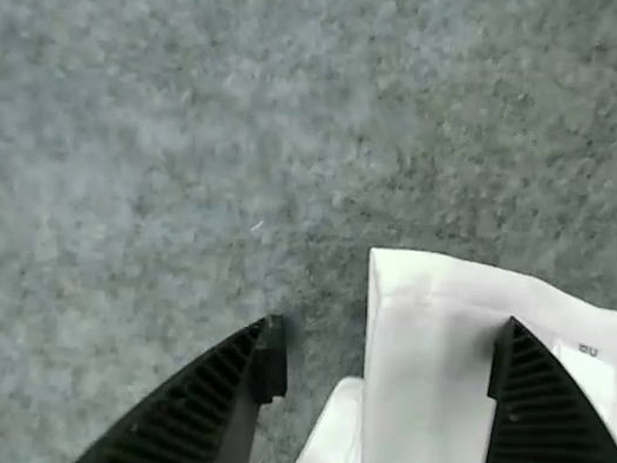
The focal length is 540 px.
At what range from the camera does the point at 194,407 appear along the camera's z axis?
0.095 metres

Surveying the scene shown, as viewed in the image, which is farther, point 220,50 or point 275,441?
point 275,441

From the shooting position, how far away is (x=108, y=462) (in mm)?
82

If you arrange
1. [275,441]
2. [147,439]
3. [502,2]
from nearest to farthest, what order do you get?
1. [147,439]
2. [502,2]
3. [275,441]

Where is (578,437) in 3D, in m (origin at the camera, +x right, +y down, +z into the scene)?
(0.041, 0.031, 0.082)

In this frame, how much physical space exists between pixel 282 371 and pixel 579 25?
0.303 ft

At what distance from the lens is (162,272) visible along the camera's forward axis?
0.381ft

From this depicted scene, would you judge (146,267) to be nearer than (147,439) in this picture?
No

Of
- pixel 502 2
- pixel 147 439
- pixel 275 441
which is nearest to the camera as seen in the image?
pixel 147 439

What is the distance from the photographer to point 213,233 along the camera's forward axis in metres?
0.115

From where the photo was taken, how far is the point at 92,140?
0.107 m

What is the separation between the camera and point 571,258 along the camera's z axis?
0.122 metres

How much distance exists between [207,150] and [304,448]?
7.4cm

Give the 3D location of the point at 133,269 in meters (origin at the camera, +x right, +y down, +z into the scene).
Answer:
(-0.037, 0.008, 0.115)

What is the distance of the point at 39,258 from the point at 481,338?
0.095 m

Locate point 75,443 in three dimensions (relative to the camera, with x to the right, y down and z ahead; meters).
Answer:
(-0.055, 0.050, 0.126)

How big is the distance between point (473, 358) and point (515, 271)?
2.2cm

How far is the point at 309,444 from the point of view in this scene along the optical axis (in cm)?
12.8

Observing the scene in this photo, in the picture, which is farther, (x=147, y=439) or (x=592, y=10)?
(x=592, y=10)

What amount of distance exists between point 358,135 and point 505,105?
3.1cm

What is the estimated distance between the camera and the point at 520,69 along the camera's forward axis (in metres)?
0.111

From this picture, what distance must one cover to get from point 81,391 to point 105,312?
21mm

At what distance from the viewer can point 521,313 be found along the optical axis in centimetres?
11.7
